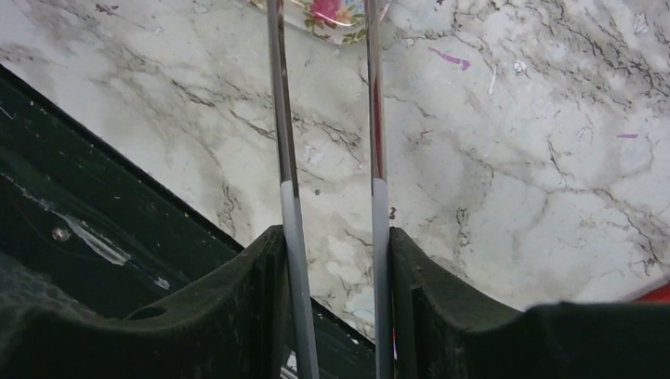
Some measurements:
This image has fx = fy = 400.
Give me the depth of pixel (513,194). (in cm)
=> 26.3 centimetres
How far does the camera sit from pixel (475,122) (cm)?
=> 24.9 centimetres
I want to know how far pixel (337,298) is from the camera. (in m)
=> 0.308 metres
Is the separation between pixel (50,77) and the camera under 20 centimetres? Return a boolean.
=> false
